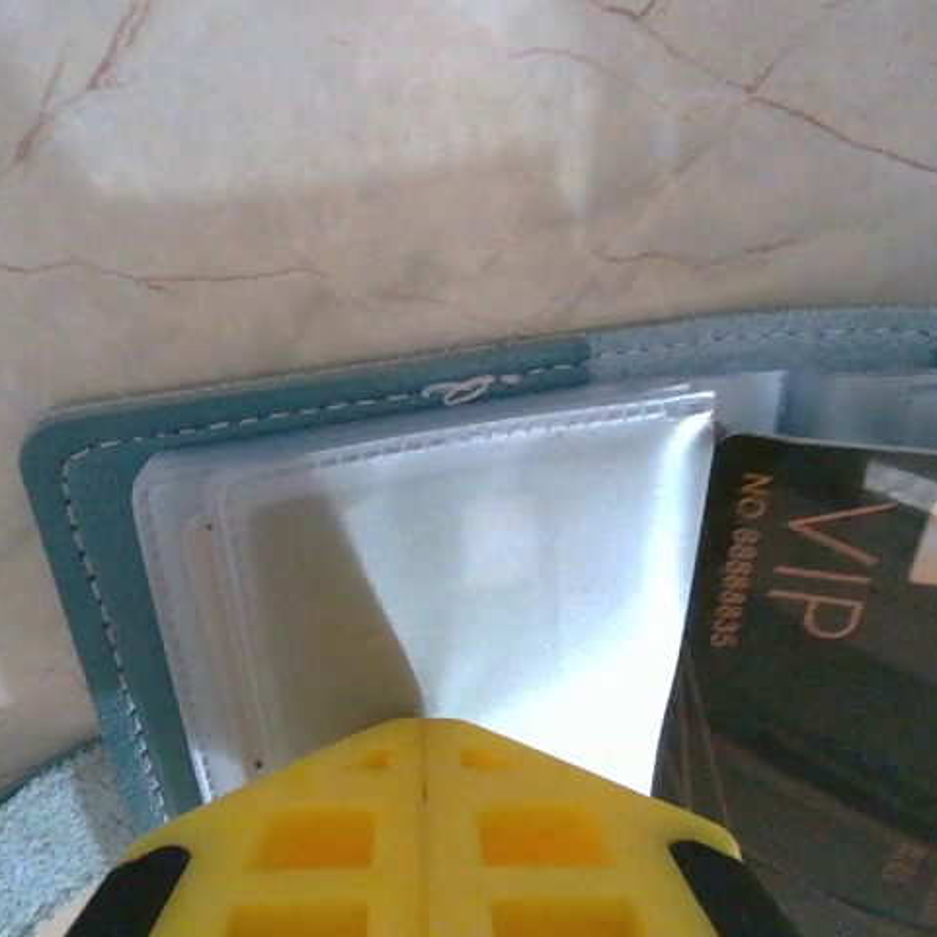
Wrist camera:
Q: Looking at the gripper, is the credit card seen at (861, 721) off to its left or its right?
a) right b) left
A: a)
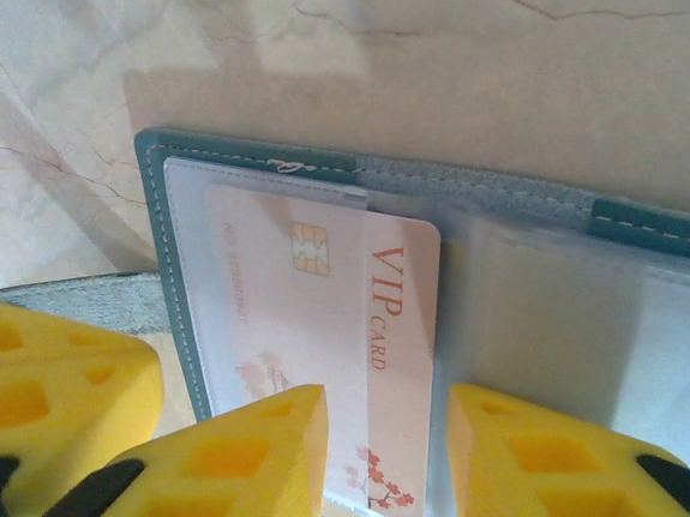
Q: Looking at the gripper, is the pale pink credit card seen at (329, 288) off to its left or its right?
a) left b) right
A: a)
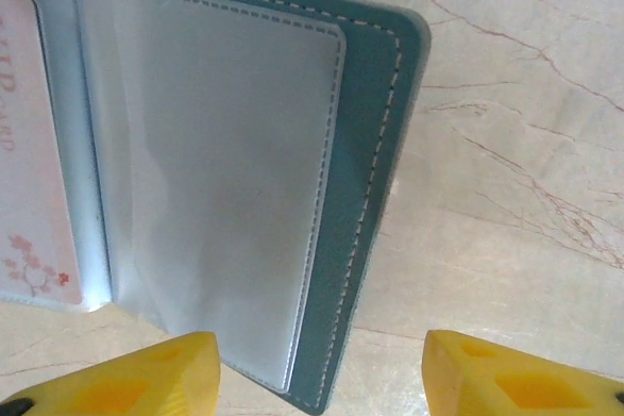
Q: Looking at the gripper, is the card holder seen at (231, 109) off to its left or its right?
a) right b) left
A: b)
